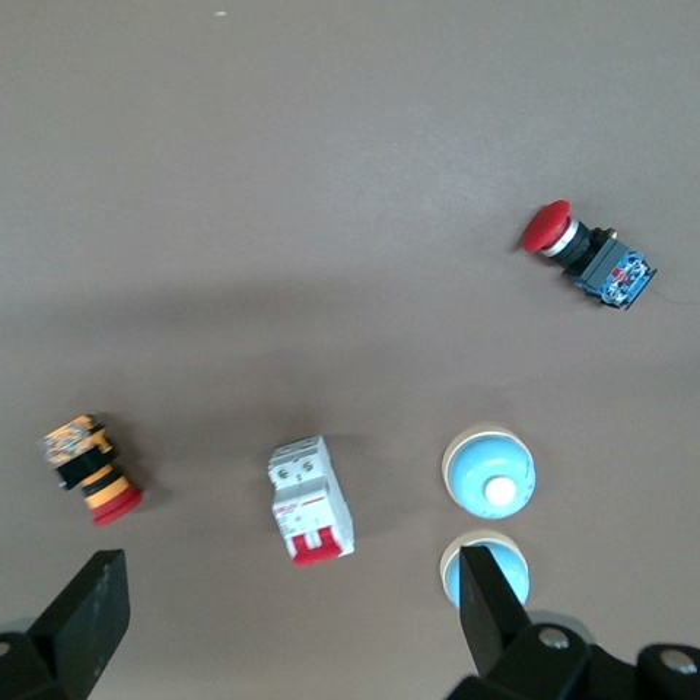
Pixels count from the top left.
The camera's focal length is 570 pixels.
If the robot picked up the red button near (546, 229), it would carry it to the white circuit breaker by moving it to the left in the frame.
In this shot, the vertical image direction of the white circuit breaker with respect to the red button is down.
